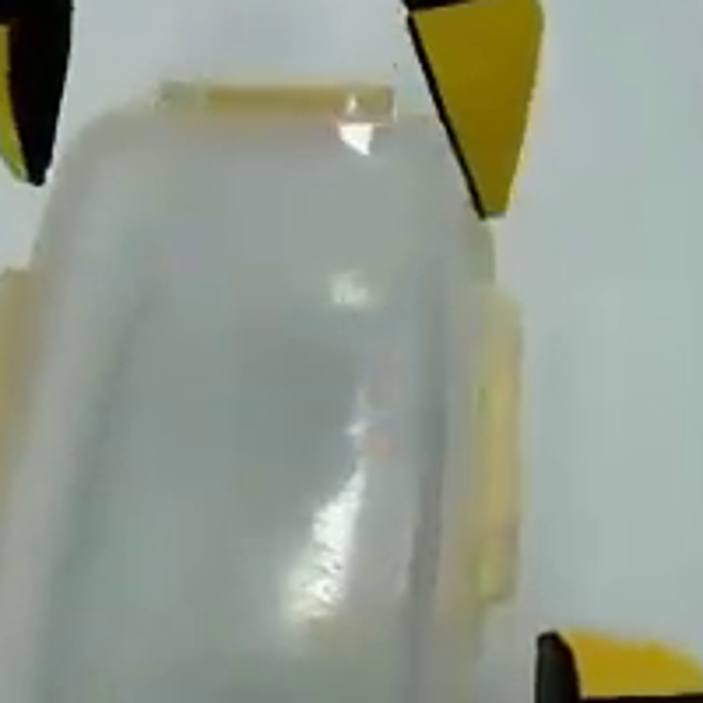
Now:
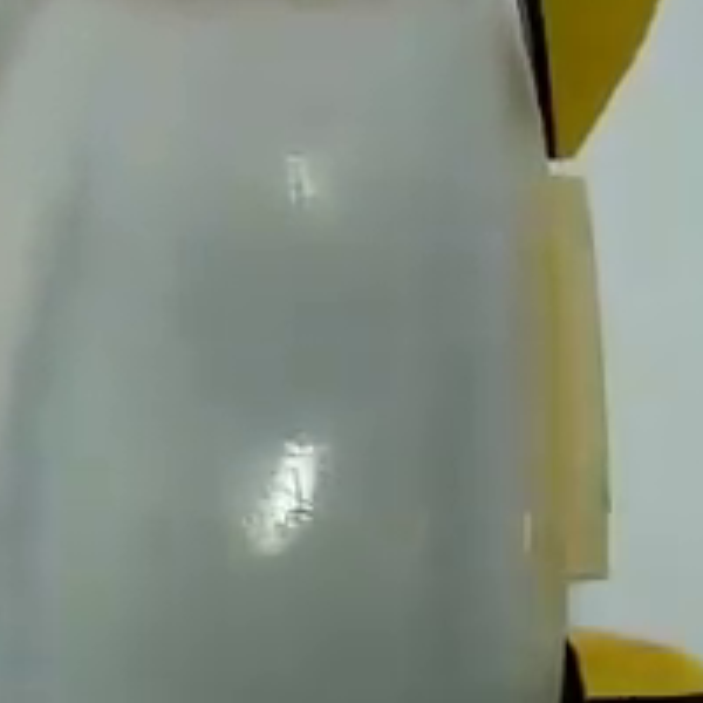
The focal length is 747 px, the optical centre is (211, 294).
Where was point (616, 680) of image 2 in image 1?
on the gripper
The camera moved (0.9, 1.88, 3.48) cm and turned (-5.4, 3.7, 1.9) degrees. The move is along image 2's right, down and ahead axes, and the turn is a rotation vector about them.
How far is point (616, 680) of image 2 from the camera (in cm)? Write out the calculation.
Same point in image 1: it moves with the camera, so can't triangulate
Depth ≈ 8.1 cm
